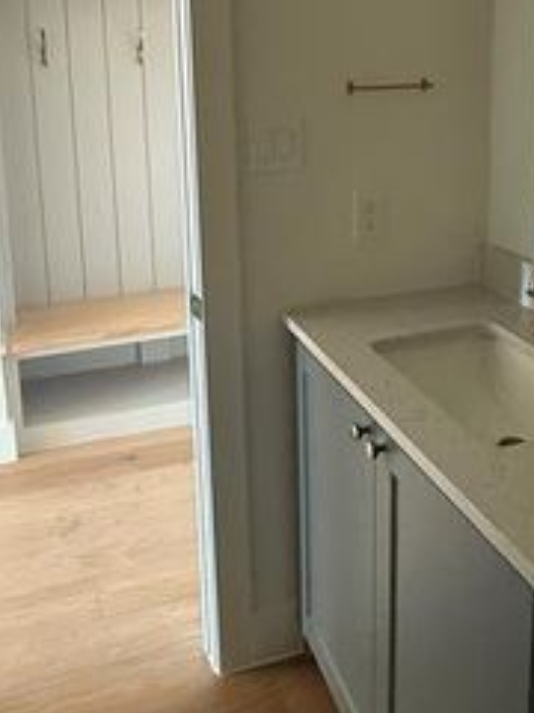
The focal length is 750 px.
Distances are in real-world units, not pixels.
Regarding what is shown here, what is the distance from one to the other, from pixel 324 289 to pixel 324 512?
47cm

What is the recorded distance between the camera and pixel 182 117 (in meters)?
1.50

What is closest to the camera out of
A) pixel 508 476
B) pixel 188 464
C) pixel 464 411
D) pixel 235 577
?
pixel 508 476

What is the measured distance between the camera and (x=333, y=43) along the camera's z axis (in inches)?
59.1

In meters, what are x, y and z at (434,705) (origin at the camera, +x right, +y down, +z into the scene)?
(0.26, 0.50, 1.30)

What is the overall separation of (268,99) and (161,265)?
178 centimetres

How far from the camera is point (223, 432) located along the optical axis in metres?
1.74

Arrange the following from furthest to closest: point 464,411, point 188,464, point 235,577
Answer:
point 188,464
point 235,577
point 464,411

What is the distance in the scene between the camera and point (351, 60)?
60.2 inches

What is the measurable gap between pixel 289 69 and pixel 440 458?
85cm

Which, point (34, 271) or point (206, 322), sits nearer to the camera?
point (206, 322)

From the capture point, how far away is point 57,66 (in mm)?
2759

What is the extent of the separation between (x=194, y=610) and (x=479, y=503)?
1.35m

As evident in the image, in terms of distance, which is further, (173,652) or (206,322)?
(173,652)

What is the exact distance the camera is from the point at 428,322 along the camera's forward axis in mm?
1636

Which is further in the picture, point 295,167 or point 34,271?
point 34,271

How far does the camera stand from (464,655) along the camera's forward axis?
3.82 ft

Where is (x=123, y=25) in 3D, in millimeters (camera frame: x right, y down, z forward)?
(-574, -1317, 2775)

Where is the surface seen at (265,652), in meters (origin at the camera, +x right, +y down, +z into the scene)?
(0.00, 0.66, 2.02)

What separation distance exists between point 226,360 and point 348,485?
0.37 meters

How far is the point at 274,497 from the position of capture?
6.12 ft

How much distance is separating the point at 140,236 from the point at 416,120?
1.73 meters

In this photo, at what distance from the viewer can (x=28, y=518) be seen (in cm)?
262
